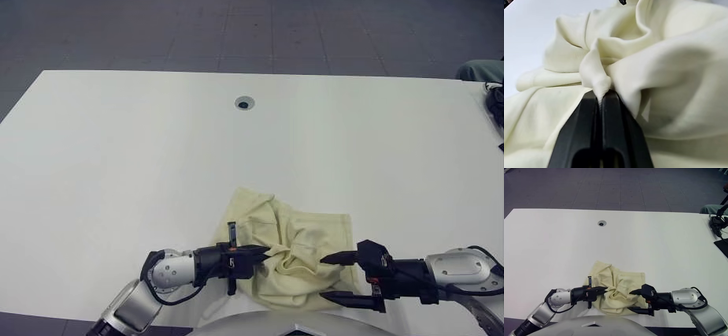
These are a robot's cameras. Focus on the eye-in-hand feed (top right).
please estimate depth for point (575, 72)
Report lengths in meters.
The range from the camera to point (575, 72) is 0.12 m.
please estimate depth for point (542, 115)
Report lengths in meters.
Seen from the camera, point (542, 115) lies at a depth of 0.10 m.
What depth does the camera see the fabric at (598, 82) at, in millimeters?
From where the picture was taken, the fabric at (598, 82) is about 78 mm away.
